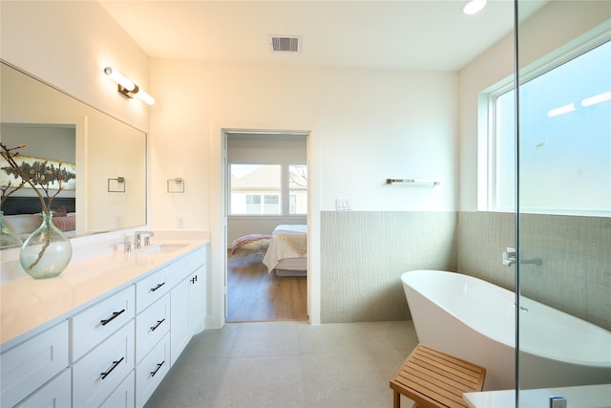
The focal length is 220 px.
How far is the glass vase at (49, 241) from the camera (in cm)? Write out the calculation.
Edges: (44, 211), (44, 278)
Real size ≈ 33.8 cm
Size in pixels = 278 - 211 = 67 px
Depth = focal length × real size / size in pixels = 220 × 33.8 / 67 = 111.0 cm
